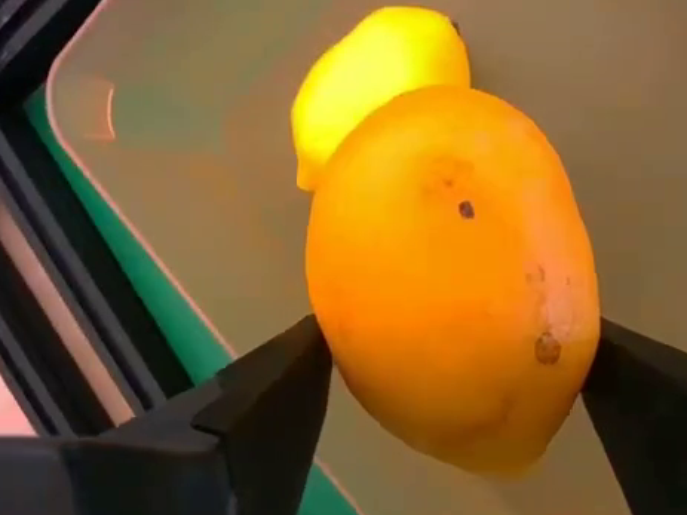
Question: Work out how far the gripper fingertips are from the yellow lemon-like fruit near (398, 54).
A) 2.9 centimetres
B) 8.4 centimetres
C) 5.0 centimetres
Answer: B

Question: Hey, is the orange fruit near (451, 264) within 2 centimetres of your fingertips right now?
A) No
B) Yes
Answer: A

